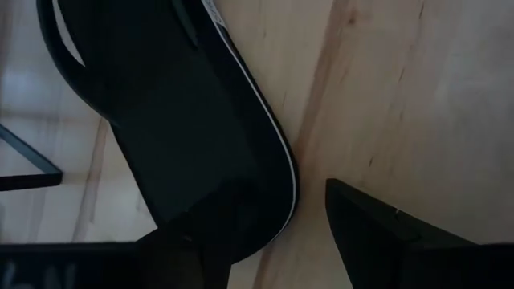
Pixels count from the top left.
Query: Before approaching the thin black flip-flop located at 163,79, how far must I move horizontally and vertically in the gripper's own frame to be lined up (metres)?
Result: It's 0.063 metres to the left and 0.042 metres up.
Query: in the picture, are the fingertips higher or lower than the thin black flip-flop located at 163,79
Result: The fingertips are lower in the picture.
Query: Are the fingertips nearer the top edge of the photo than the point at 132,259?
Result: Yes.
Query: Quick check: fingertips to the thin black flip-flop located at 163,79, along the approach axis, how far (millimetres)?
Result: Estimated 52 millimetres.
